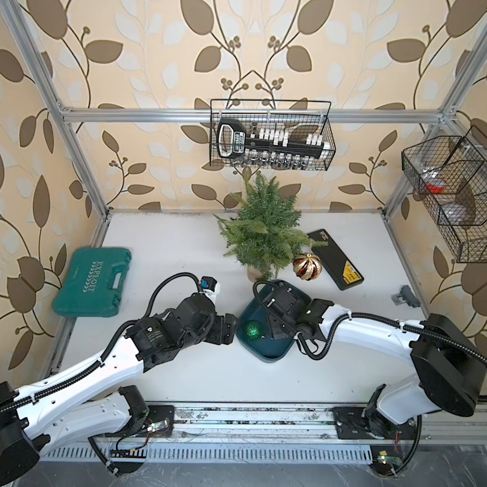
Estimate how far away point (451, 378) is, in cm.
43.3
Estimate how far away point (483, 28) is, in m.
0.77
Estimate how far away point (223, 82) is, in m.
0.88
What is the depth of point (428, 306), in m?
1.02
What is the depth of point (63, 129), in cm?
95.8
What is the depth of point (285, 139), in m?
0.84
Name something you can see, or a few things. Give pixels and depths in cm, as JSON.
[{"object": "red item in basket", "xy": [432, 189], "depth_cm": 83.2}, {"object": "black socket tool set", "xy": [236, 139], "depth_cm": 86.0}]
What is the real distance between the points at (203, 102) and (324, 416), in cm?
95.4
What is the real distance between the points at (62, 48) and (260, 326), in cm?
95.6
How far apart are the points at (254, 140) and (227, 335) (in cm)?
53.9
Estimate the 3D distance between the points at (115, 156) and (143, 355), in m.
0.80
